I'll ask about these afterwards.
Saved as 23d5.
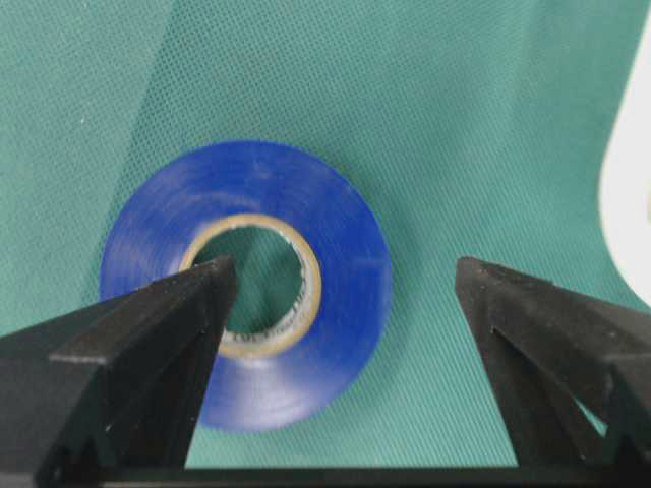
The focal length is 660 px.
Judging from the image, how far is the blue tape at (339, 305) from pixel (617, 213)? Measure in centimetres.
7.4 cm
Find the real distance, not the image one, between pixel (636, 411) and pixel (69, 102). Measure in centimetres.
16.1 cm
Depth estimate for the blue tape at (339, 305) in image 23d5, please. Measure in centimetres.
18.0 cm
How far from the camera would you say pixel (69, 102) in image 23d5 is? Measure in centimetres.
18.3 cm
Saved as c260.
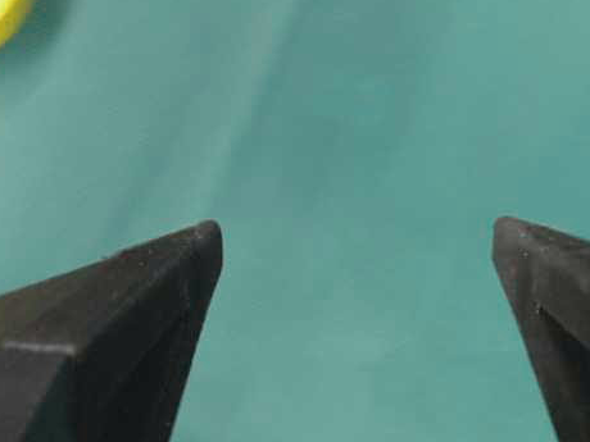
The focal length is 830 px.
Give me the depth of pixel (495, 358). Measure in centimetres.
27.4 cm
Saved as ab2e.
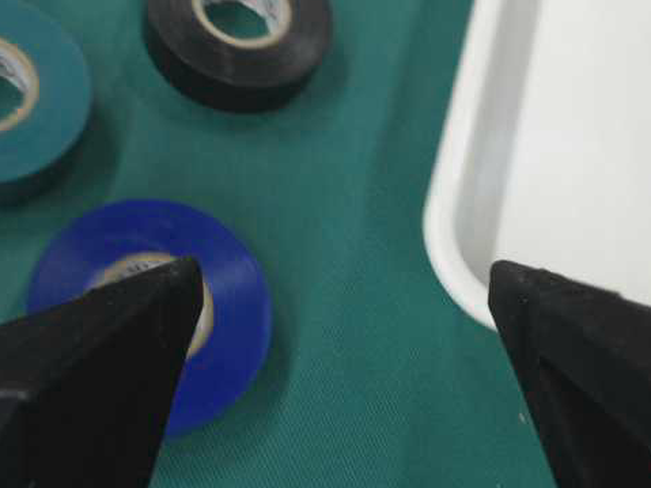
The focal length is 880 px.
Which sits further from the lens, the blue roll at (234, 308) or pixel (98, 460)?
The blue roll at (234, 308)
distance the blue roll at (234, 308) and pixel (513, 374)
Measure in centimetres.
10.9 cm
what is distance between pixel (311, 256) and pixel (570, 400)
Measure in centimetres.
19.4 cm
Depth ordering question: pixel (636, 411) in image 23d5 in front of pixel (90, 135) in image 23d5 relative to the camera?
Yes
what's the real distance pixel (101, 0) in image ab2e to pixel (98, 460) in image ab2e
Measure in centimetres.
24.9 cm
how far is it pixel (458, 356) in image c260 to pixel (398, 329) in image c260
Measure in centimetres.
2.2 cm
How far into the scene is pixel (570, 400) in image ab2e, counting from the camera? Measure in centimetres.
12.8 cm
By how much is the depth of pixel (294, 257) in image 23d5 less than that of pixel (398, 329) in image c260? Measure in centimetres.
7.5 cm
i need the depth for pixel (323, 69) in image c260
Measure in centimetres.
26.8 cm
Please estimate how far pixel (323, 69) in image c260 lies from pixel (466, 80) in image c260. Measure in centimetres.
4.8 cm
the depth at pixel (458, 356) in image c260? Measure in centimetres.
27.2 cm
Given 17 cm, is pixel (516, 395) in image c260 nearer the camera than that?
No
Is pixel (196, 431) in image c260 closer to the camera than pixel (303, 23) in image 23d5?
No
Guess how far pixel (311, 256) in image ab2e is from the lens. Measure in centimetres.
31.7 cm
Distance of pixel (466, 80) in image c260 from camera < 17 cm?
No
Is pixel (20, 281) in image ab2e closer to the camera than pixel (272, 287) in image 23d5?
No
